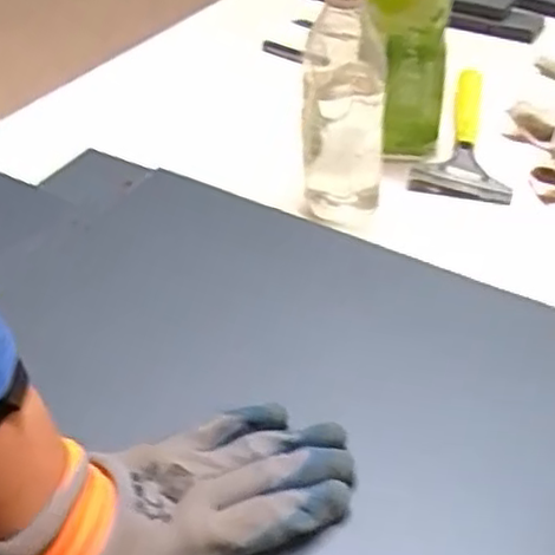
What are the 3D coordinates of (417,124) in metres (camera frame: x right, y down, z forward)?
(0.141, -0.154, 0.784)

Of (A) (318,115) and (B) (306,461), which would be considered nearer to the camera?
(B) (306,461)

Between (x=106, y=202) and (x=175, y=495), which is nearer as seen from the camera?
(x=175, y=495)

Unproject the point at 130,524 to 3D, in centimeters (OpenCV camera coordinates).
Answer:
(-7.3, 12.2, 38.5)

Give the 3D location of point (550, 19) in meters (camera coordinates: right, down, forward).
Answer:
(0.357, -0.337, 1.011)

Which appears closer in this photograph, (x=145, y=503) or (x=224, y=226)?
(x=145, y=503)

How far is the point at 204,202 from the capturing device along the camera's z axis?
0.665m

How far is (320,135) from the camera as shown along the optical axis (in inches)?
29.06

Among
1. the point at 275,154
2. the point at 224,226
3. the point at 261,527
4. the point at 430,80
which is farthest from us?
the point at 275,154

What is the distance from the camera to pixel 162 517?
0.389 meters

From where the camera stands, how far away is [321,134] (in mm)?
735

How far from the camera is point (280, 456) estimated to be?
424 millimetres

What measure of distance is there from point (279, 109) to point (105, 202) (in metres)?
0.478

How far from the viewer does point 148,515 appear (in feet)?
1.280

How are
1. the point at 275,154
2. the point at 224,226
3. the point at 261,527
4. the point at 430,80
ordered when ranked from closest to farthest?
the point at 261,527 < the point at 224,226 < the point at 430,80 < the point at 275,154

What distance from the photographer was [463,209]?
750 mm

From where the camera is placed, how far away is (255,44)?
3.516ft

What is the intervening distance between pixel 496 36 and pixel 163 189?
55.6 cm

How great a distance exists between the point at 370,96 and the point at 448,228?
0.521ft

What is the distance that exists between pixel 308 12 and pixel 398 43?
305mm

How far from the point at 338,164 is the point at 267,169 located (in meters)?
0.460

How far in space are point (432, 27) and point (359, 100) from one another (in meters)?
0.101

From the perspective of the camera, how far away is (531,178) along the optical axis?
2.455 feet
